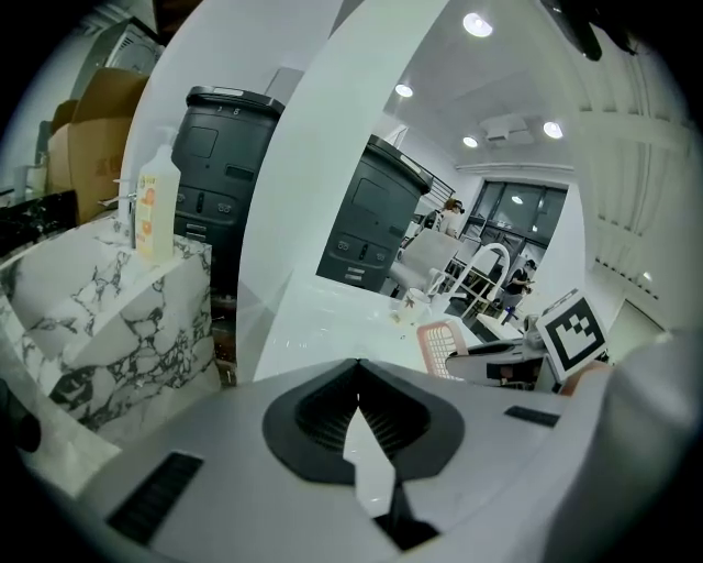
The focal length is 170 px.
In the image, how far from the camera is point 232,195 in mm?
555

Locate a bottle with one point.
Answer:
(157, 209)

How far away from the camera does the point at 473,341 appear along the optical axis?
0.537 metres

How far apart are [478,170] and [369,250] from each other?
22.861 feet

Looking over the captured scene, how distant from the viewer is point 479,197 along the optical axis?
5209mm

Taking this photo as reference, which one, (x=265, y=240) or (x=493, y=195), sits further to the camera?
(x=493, y=195)

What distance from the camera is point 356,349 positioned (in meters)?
0.317

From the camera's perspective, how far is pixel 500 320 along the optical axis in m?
1.018

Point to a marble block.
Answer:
(121,319)

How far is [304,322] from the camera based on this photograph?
0.311m

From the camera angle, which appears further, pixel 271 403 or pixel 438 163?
pixel 438 163

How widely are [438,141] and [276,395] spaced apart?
7254 millimetres

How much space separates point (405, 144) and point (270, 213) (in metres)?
6.475

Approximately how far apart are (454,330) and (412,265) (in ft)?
4.362

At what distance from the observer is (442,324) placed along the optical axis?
0.229 m

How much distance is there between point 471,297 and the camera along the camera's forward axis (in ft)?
8.704

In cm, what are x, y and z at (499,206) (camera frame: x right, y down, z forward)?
(516.2, -259.8, 446.5)

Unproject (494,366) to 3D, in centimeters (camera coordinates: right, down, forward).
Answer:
(15.9, 9.9, 14.0)

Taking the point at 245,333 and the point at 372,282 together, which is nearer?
the point at 245,333

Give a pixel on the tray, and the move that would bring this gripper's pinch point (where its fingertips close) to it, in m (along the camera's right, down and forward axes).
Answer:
(443,346), offset (0.128, 0.049, 0.114)
